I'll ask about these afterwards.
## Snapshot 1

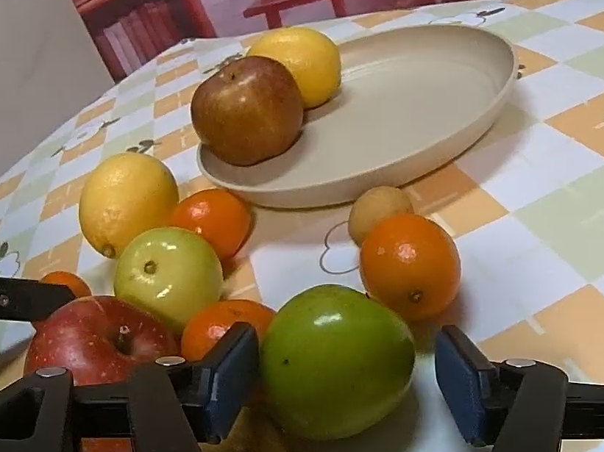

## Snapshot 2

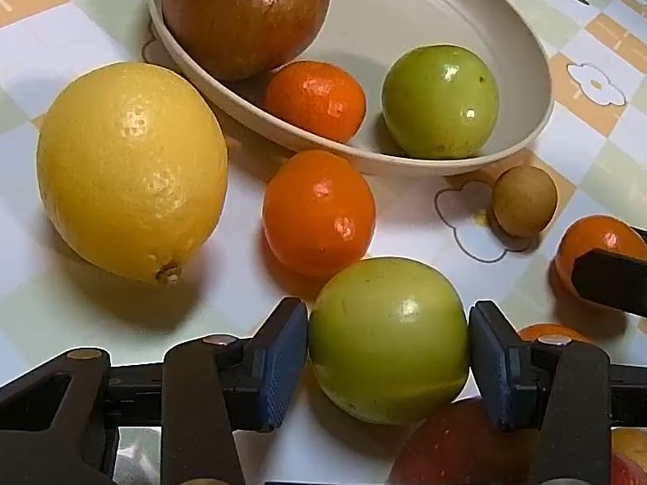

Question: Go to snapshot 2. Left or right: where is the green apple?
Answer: Right

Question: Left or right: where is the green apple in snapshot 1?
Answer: Left

